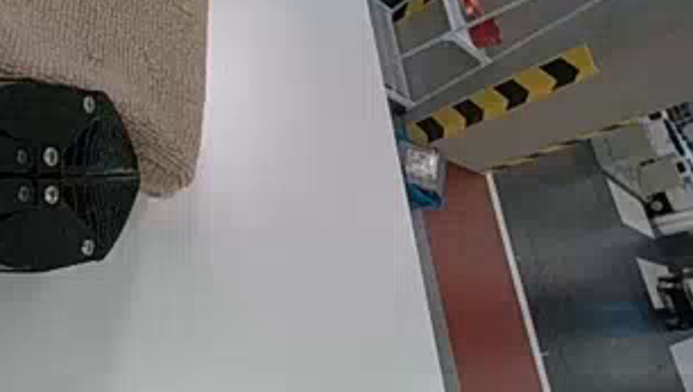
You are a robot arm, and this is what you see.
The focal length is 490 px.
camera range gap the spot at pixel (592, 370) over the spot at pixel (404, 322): 303.9 centimeters
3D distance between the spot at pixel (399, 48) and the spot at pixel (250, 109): 218.5 centimeters
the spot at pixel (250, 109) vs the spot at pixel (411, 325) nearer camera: the spot at pixel (250, 109)
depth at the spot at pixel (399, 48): 237.0 centimeters
